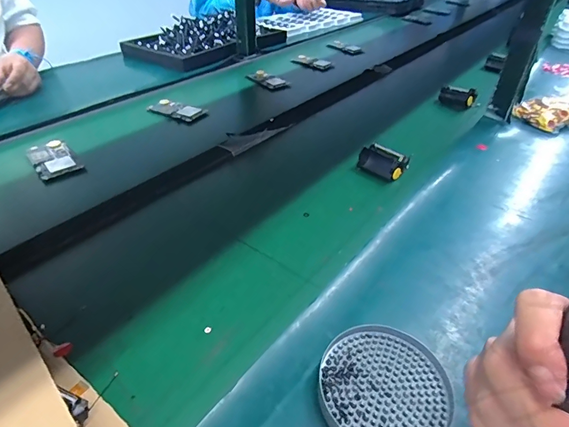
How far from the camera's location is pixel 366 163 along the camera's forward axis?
64.1 cm

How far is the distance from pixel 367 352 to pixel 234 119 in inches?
34.88

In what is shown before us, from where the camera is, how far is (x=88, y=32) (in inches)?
90.28

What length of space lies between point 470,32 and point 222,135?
40.88 inches

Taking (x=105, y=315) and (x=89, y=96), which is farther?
(x=89, y=96)

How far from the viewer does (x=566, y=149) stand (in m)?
0.70

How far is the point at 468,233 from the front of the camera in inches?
20.25

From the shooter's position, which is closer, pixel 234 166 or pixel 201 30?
pixel 234 166

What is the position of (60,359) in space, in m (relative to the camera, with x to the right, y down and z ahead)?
(-0.214, 0.139, 0.363)

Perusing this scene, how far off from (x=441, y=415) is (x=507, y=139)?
0.58m

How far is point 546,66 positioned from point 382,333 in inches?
41.59

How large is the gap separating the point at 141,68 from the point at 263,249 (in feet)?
2.94

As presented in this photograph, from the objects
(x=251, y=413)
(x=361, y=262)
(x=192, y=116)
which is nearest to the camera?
(x=251, y=413)

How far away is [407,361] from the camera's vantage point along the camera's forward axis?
1.172ft

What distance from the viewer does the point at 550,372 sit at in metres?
0.17

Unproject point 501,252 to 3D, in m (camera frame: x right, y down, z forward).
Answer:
(0.279, 0.050, 0.489)

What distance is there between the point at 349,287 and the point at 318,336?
0.242ft

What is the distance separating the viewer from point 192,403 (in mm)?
337

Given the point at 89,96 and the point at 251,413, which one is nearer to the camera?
the point at 251,413

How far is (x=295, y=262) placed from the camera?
470mm

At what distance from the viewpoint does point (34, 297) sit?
0.41 m

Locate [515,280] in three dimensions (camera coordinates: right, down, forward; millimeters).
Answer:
(272, 79, 449)

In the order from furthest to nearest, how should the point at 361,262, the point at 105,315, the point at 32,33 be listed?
the point at 32,33, the point at 361,262, the point at 105,315
